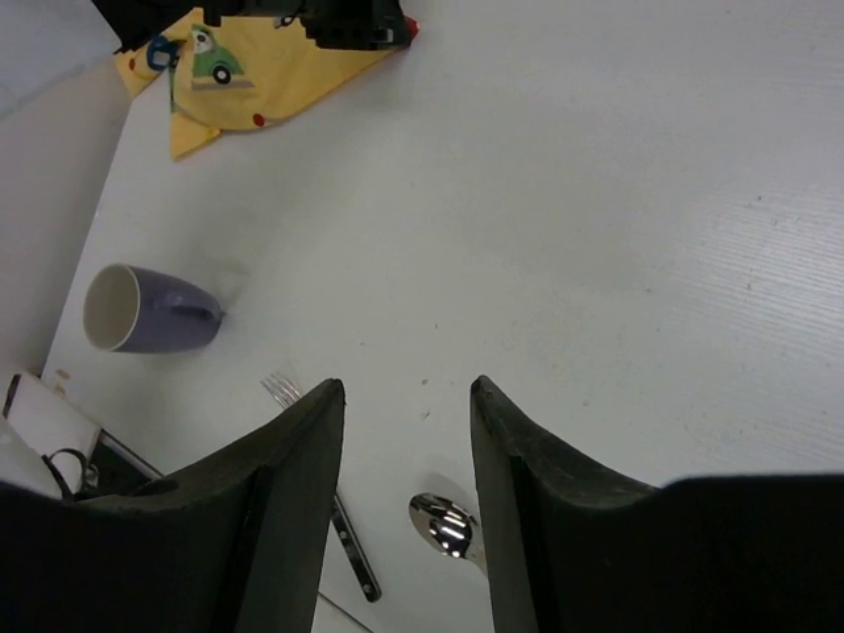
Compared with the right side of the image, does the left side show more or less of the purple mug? more
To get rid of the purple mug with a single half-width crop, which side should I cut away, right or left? left
